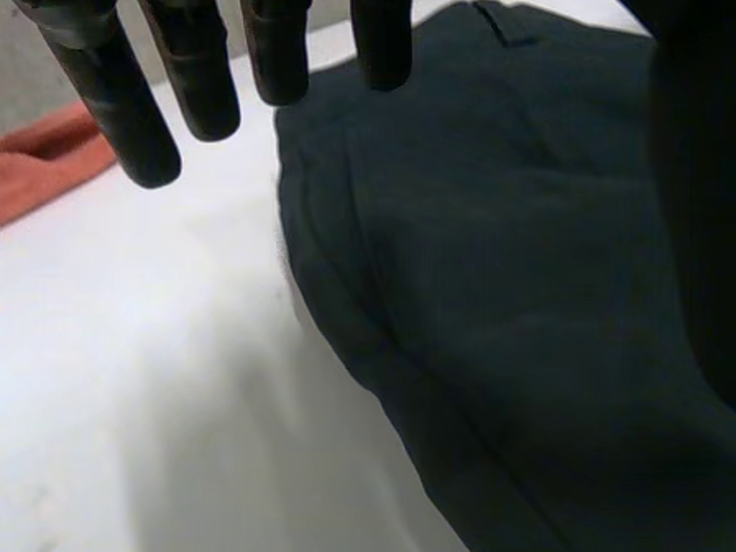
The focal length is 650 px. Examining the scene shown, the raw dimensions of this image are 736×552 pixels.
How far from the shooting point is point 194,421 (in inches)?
8.46

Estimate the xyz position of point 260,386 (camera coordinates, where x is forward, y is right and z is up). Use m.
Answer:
(0.221, -0.037, -0.038)

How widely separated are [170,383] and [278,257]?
8.1cm

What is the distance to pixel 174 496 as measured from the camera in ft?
0.621

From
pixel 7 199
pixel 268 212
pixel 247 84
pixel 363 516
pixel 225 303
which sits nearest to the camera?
pixel 363 516

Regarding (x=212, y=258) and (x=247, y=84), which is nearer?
(x=212, y=258)

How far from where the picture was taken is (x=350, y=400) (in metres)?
0.206

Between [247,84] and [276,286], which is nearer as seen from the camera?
[276,286]

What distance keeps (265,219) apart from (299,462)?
166mm

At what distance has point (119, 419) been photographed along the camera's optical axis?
0.742 ft

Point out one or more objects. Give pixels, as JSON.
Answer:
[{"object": "garment", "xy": [529, 311]}]

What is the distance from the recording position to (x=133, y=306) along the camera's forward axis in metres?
0.290

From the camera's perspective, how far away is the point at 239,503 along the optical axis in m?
0.181

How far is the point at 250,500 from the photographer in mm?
181

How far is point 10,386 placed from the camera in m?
0.260

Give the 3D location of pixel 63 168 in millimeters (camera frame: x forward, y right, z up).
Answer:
(447, -204, 72)

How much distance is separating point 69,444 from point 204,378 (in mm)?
49

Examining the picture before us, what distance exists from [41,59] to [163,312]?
0.500 meters
